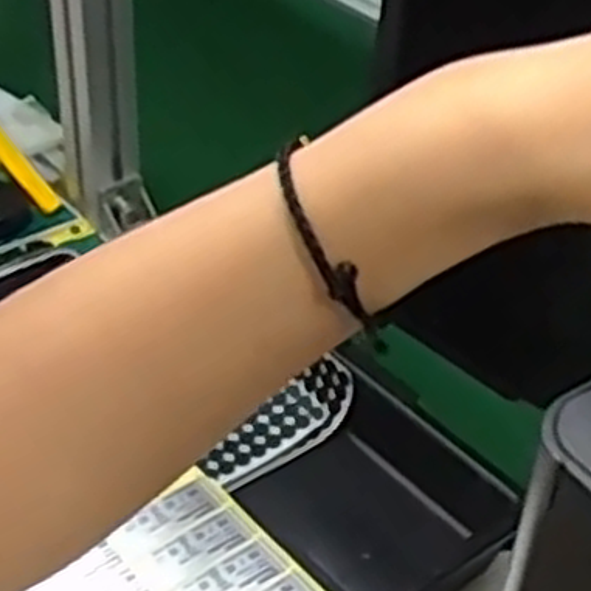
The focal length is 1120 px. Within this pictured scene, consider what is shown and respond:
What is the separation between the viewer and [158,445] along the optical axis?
0.30m

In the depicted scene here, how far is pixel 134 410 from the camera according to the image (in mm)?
289

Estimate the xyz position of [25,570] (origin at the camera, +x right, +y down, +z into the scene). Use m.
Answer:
(-0.076, 0.078, 0.314)

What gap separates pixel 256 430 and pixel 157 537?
4.16 inches

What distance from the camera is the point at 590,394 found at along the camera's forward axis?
0.19 metres

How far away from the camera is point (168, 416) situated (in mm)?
292

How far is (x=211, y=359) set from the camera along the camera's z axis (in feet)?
0.93

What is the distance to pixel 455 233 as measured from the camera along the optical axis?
261mm

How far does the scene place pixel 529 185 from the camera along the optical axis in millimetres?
247

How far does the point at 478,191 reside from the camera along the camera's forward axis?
0.823 ft

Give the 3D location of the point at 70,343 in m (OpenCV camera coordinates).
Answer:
(-0.057, 0.012, 0.287)

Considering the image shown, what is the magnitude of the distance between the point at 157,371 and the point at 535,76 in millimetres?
117

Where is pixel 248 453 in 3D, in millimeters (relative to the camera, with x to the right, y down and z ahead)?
(-27, 91, 639)

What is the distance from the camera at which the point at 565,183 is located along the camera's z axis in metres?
0.24
